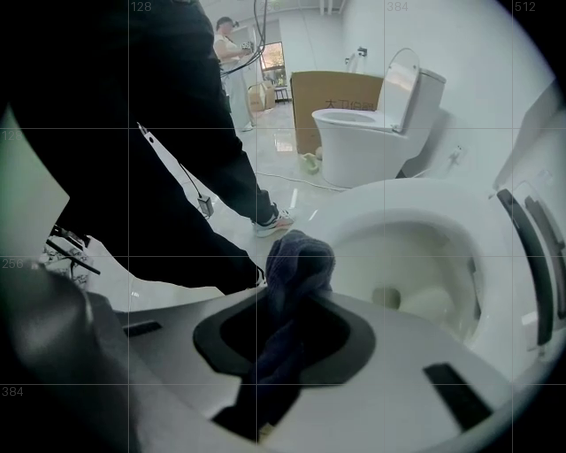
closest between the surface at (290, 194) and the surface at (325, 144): The surface at (325, 144).
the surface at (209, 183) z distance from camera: 345 millimetres.
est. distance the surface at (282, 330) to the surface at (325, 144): 814 millimetres.
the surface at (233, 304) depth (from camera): 70 millimetres.
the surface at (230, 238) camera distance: 679 millimetres.
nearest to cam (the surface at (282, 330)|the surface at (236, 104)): The surface at (282, 330).
